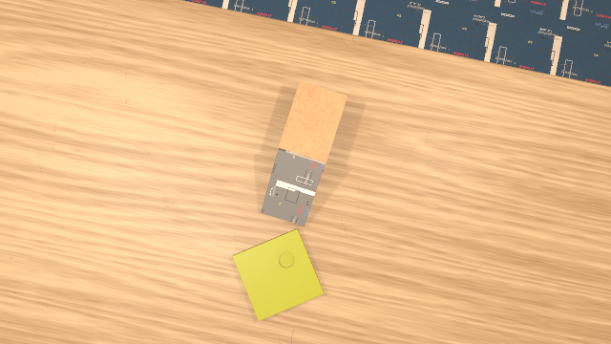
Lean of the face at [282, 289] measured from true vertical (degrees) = 90
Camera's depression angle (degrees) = 87
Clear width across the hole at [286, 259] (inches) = 0.7
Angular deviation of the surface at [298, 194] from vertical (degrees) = 63
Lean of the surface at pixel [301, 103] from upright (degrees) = 90
